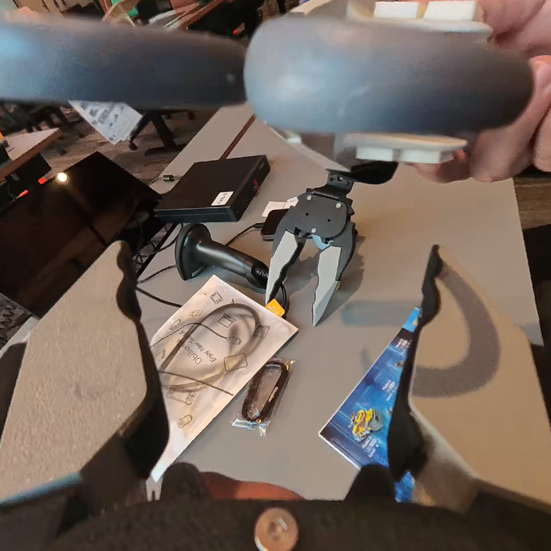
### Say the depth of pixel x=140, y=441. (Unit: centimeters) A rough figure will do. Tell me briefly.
From where the picture was taken, pixel x=140, y=441 is about 7 centimeters away.

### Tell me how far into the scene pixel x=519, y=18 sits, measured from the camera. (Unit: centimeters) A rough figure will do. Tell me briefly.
Pixel x=519, y=18 appears at a camera distance of 15 centimeters.

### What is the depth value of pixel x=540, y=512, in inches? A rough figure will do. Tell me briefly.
Pixel x=540, y=512 sits 2 inches from the camera.

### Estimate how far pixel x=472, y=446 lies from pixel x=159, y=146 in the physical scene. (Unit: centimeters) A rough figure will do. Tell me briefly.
The 3D distance between pixel x=159, y=146 and pixel x=472, y=446 comes to 355 centimeters.

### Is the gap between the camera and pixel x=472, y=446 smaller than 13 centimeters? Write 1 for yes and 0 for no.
1

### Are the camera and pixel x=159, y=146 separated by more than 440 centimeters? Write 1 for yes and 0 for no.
0

